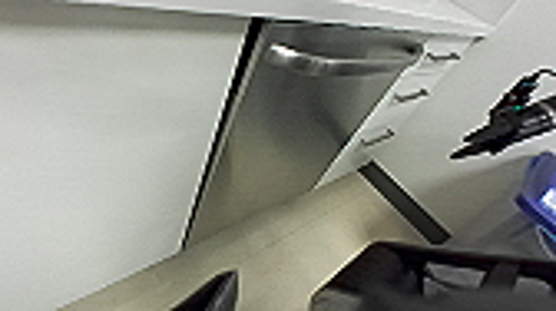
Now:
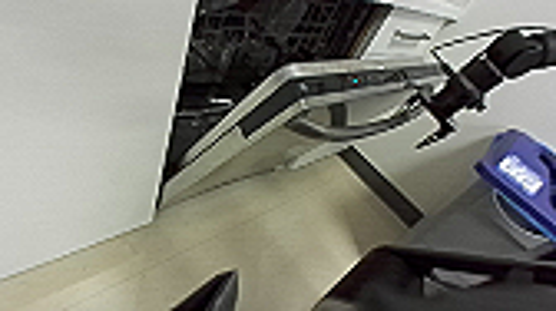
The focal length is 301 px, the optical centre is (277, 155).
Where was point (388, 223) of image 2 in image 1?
[413, 242]
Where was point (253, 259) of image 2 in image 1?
[274, 277]
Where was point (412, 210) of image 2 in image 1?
[437, 229]
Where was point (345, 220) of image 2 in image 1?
[368, 238]
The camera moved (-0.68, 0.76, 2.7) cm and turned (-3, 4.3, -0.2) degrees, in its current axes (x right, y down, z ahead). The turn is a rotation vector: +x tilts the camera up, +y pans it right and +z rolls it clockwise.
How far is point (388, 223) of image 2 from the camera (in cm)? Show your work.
Same point in image 1: (413, 242)
Lens distortion: small
With the camera's turn undone = (413, 242) rotated by (3, -4.3, 0.2) degrees = (385, 223)
Shift in x = 385 - 388 = -3 px, too small to triangulate
Depth ~ 148.4 cm
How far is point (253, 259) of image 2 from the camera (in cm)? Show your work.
Same point in image 1: (274, 277)
Lens distortion: small
With the camera's turn undone = (274, 277) rotated by (3, -4.3, 0.2) degrees = (251, 259)
Shift in x = 251 - 253 = -2 px, too small to triangulate
Depth ~ 107.4 cm
